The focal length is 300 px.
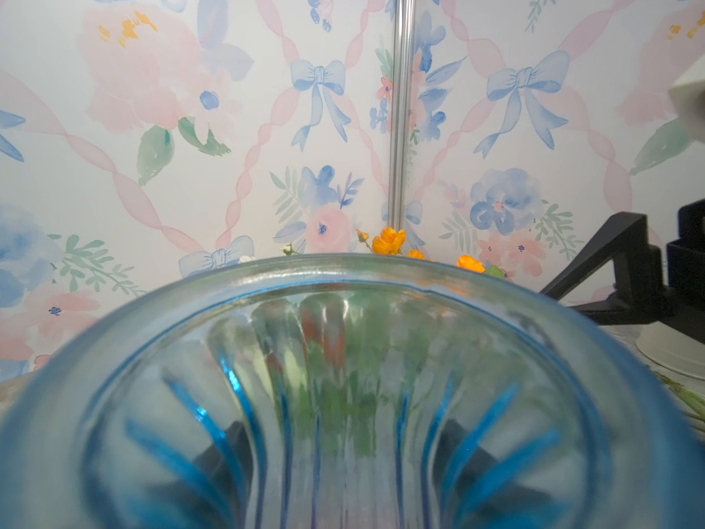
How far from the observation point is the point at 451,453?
8.5 centimetres

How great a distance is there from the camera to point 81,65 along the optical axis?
1.254ft

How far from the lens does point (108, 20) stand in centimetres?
39.2

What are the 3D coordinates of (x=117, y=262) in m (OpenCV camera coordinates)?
(-0.366, -0.003, 0.448)

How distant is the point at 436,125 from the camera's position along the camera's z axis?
2.446 ft

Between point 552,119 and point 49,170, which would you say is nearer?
point 49,170

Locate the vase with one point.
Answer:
(338,270)

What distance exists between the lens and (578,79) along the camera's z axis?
54.0 cm

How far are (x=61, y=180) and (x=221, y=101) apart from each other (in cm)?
25.8

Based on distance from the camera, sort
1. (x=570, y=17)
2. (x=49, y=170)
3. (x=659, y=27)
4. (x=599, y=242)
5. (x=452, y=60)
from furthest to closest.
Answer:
1. (x=452, y=60)
2. (x=570, y=17)
3. (x=659, y=27)
4. (x=49, y=170)
5. (x=599, y=242)

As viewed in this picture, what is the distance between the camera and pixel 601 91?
0.524 metres

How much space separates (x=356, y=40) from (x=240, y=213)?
1.470 ft

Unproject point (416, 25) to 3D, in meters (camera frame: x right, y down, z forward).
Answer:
(0.151, -0.531, 0.727)

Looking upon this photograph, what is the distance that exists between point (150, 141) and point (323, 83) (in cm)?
36.3

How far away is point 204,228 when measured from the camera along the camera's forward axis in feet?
1.737

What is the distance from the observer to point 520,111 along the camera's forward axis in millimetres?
613

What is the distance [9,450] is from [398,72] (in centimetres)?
87.1
